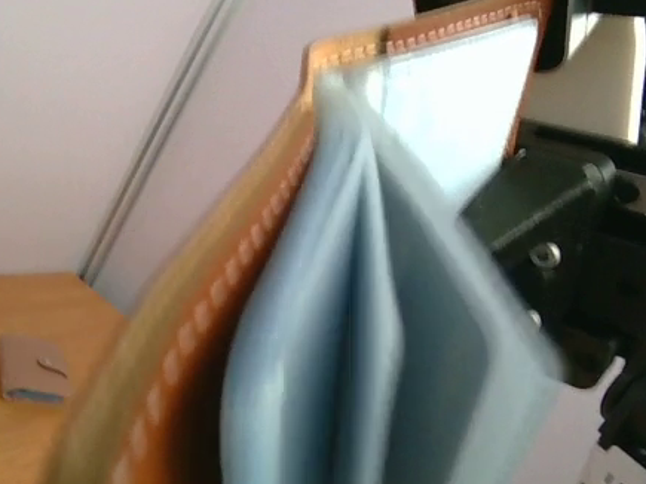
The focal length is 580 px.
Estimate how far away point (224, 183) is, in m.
0.94
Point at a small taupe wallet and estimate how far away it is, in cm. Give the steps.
Pixel: (34, 376)
Opposite edges: (0, 368), (66, 368)
Apparent span = 66 − 0 = 66 px
Physical span ≈ 7.7 cm
Depth = focal length × physical span / apparent span = 580 × 7.7 / 66 = 67.7 cm
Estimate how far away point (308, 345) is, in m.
0.06
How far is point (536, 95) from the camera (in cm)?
15.8
